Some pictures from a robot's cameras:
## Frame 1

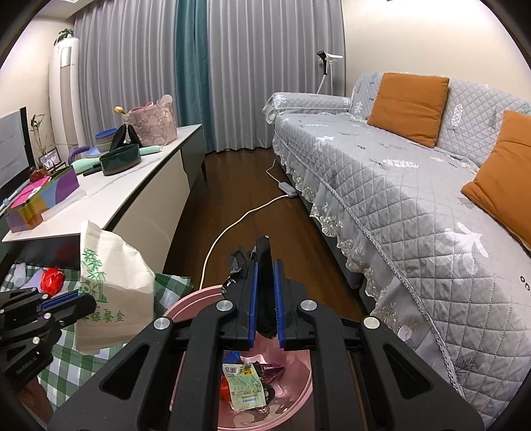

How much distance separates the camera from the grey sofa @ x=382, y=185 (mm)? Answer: about 377 mm
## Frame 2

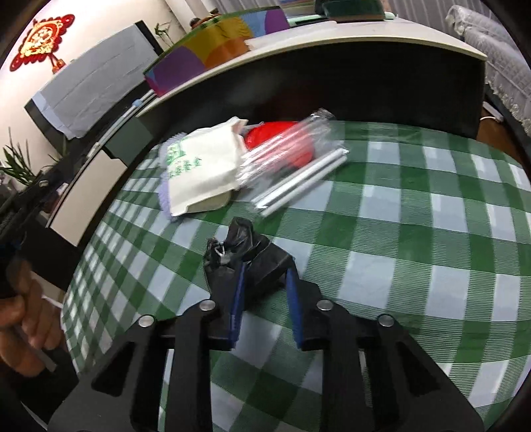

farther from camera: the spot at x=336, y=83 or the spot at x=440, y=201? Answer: the spot at x=336, y=83
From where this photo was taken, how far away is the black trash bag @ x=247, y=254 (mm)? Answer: about 128 mm
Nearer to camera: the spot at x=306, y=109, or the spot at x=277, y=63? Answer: the spot at x=277, y=63
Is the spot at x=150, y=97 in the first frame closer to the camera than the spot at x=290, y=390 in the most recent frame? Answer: no
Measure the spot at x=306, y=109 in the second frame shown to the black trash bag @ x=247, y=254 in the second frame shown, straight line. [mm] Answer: about 178 mm
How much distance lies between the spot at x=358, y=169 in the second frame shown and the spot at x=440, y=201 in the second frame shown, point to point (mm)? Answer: about 77 mm
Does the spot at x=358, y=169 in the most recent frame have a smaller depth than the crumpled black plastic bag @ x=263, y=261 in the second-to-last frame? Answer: no
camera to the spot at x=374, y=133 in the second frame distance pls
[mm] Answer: about 173 mm
